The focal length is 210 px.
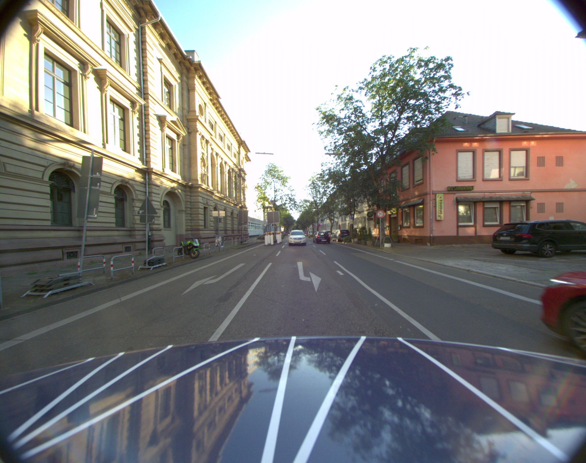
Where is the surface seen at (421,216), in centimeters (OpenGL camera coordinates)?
(1082, 152, -1753)

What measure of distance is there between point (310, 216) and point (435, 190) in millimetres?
37777

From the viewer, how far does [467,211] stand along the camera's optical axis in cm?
1753

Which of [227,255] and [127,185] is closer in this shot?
[127,185]

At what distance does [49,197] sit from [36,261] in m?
2.71

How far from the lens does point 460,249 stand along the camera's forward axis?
13726mm

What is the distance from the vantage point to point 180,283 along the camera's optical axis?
6.89m

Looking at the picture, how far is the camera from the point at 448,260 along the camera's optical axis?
10.4 m

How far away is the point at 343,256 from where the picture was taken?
13.0 meters

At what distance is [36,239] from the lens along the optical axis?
795 centimetres

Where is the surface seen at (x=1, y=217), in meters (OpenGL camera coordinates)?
(-9.98, 0.54, -7.03)

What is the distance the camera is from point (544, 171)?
1591 centimetres

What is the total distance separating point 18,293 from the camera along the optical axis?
5733mm

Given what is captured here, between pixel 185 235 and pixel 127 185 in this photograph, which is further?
pixel 185 235

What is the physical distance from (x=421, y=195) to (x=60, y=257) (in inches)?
874

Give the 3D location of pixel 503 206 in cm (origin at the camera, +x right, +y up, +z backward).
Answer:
(1617, 213, -1592)

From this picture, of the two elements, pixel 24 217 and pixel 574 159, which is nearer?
pixel 24 217

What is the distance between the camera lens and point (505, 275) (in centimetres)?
701

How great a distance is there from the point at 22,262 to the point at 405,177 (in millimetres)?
24392

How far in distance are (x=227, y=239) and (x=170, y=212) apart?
1019 cm

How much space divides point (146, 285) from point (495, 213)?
921 inches

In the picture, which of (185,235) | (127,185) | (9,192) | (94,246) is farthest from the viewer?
(185,235)

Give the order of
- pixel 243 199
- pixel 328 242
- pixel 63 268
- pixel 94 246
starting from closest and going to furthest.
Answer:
pixel 63 268, pixel 94 246, pixel 328 242, pixel 243 199
